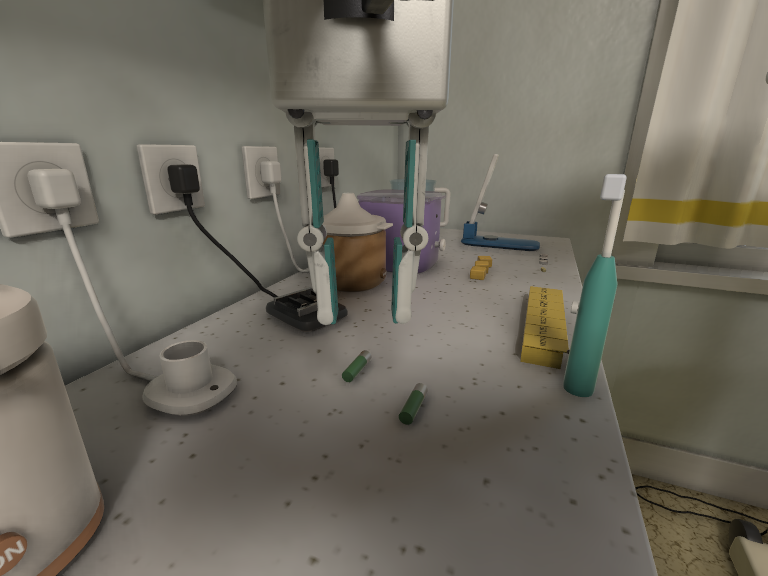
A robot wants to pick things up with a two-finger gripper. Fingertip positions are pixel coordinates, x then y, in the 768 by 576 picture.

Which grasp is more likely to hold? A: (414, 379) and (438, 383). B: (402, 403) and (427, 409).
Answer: B

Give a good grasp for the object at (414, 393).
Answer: [[397, 402], [432, 411]]

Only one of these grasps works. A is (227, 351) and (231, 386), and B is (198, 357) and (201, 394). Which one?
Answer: B

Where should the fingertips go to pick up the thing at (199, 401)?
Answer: [[137, 393], [236, 369]]

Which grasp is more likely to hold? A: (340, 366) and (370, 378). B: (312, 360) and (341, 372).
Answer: A

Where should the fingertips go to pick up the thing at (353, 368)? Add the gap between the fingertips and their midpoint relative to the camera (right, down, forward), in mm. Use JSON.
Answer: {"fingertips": [[345, 365], [372, 372]], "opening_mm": 34, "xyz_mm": [-29, 92, 430]}

